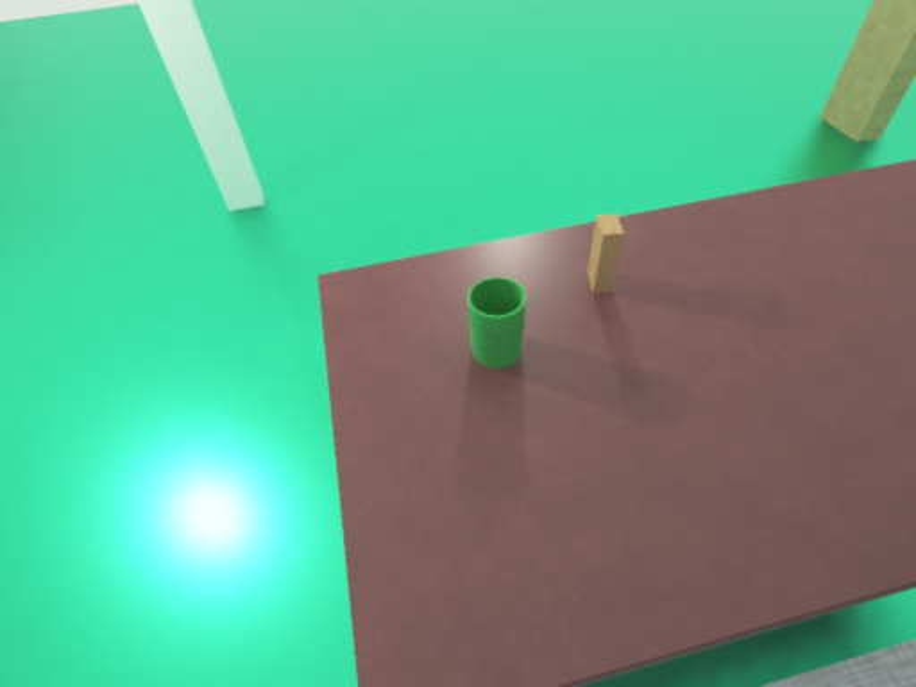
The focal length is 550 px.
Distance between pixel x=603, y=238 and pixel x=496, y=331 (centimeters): 23
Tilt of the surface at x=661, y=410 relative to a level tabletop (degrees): 0
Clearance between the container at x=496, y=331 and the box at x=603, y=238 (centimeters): 16
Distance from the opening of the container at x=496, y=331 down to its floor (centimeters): 10
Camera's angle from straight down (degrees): 41
